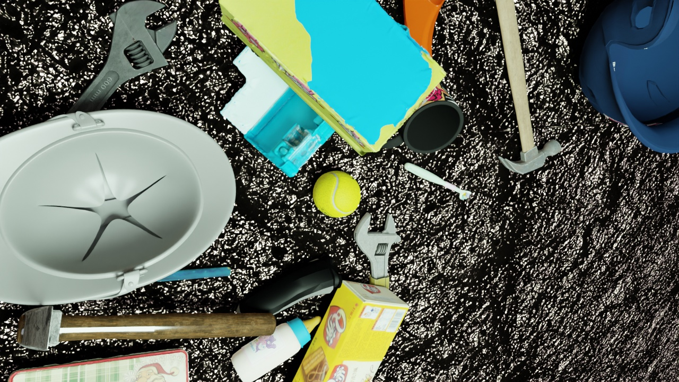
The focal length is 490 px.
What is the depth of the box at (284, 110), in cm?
57.0
